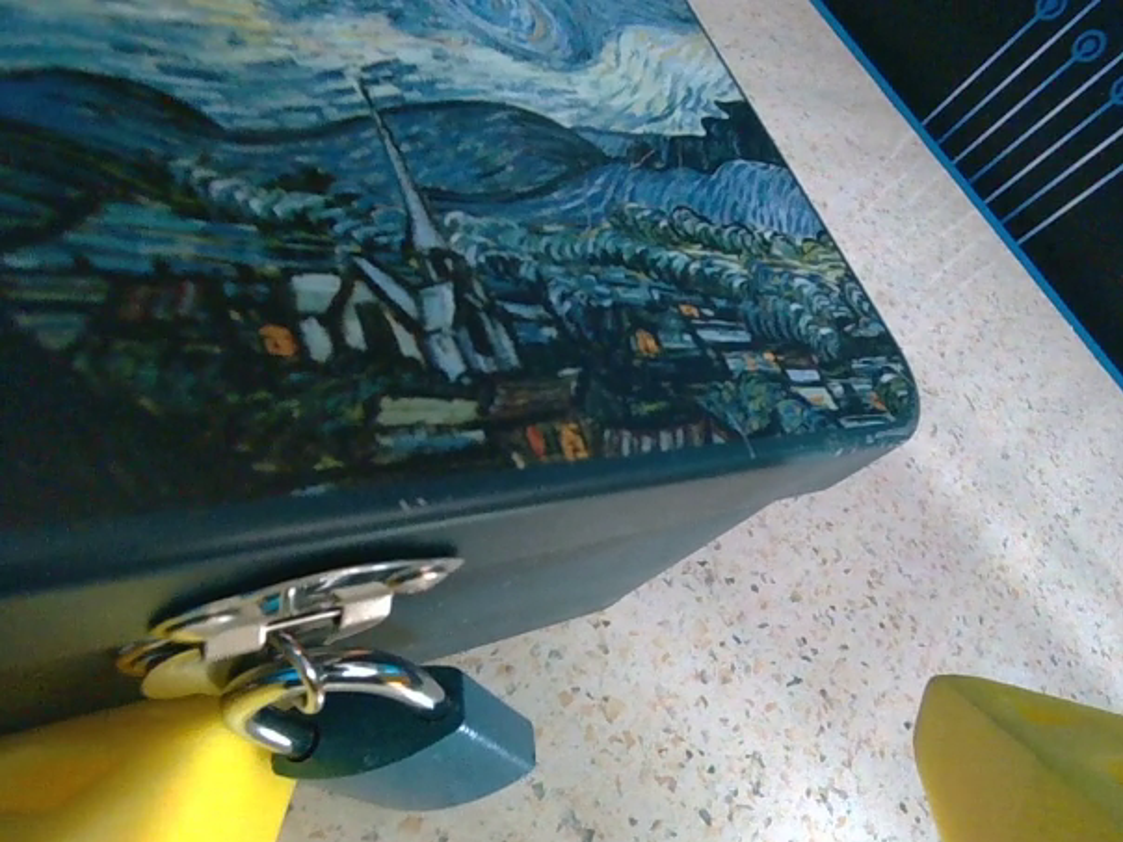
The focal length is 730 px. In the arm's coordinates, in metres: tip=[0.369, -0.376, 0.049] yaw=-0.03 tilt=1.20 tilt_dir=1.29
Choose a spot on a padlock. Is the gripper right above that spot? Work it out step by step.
Padlock: at (400, 742)
Where the gripper would land: (481, 770)
Error right in the image ~ -0.026 m
Error up in the image ~ -0.007 m (as if seen from straight overhead; perspective puts the point's pixel above the landing spot)
Image right, in the arm's axes = (cos(yaw), sin(yaw)) = (cos(-0.03), sin(-0.03)) = (1.000, -0.030)
Image up, in the arm's axes = (-sin(yaw), cos(yaw)) = (0.030, 1.000)
Move = error right * image right + error up * image up = -0.026 * (1.000, -0.030) + (-0.007) * (0.030, 1.000) = (-0.026, -0.006) m
Goal = tip + move = (0.369, -0.376) + (-0.026, -0.006) = (0.343, -0.382) m
Length of the move = sqrt((-0.026)**2 + (-0.006)**2) = 0.027 m
Lined up (within 0.02 m)? 0.027 >= 0.02, so no
